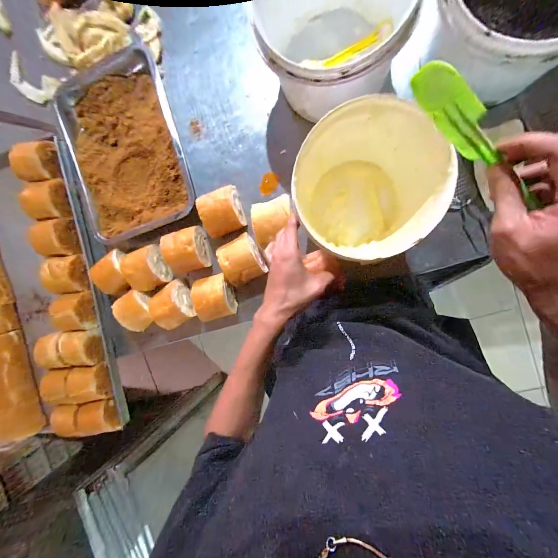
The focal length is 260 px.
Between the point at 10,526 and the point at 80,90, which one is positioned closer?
the point at 80,90

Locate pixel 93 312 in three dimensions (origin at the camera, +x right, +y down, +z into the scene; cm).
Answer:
(-44.5, 8.1, 62.1)

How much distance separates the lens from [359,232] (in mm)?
509

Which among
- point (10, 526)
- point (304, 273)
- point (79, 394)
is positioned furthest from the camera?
point (10, 526)

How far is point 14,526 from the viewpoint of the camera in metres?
1.083

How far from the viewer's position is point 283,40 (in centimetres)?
52.7

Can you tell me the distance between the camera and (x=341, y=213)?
1.694 ft

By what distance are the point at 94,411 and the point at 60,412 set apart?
95mm

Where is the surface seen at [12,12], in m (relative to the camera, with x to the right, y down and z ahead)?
(-0.594, -0.590, 0.594)

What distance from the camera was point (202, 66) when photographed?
562 millimetres

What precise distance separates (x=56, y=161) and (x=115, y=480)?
1.040 m

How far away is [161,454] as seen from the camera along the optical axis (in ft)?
3.392

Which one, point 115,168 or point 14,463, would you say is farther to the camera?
point 14,463

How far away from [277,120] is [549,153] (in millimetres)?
443

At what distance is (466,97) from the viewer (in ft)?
0.677

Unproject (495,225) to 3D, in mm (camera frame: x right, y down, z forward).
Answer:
(188, -46, 233)

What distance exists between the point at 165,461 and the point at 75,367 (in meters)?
0.678

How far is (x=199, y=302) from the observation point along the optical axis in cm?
51.8

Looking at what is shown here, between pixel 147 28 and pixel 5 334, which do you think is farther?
pixel 5 334

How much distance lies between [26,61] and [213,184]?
0.561 m

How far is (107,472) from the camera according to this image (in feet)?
3.013

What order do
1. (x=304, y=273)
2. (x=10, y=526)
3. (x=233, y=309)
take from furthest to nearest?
(x=10, y=526)
(x=233, y=309)
(x=304, y=273)

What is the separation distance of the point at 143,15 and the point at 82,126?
0.259m
